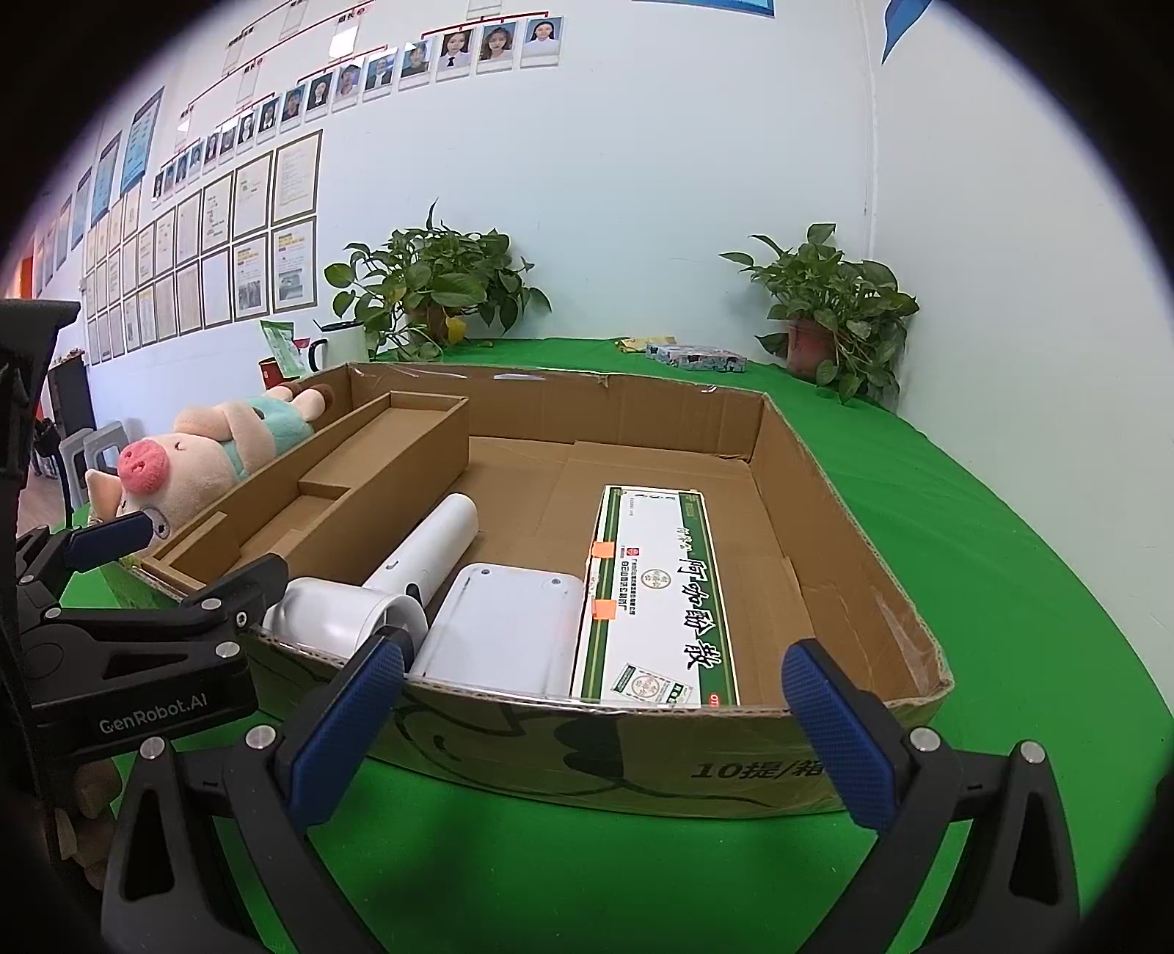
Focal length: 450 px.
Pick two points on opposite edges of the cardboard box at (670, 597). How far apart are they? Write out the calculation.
Real size: about 6.0 cm
Opposite edges: (586, 593), (722, 600)
Apparent size = sqrt((722 - 586)^2 + (600 - 593)^2) = 136 px
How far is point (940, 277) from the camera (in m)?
0.600
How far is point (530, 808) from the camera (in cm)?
14.3
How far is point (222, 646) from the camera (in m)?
0.090
